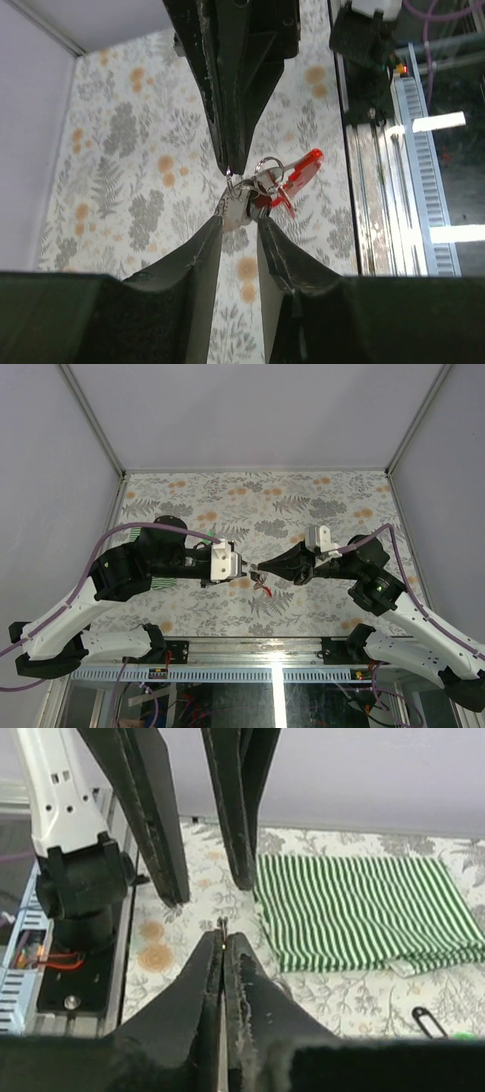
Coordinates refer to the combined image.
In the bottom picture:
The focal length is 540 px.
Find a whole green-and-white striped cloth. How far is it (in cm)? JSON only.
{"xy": [361, 911], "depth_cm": 67.8}
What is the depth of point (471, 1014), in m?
0.591
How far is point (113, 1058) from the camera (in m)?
0.034
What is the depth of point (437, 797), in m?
0.866
